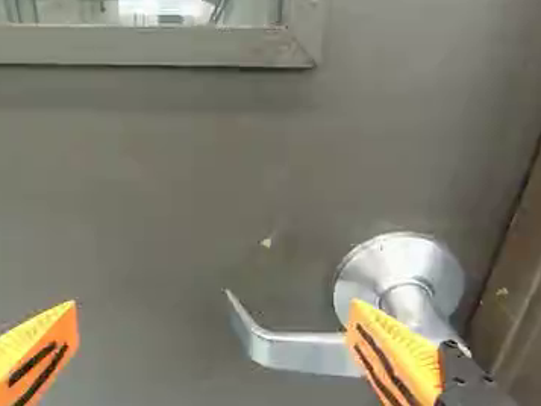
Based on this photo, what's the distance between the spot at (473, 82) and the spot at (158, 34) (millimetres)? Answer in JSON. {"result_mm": 174}
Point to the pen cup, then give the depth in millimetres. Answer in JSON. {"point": null, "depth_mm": null}
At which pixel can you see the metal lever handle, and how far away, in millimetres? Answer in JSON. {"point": [300, 353], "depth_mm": 202}
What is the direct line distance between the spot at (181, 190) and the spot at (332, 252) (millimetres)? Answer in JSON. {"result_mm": 111}
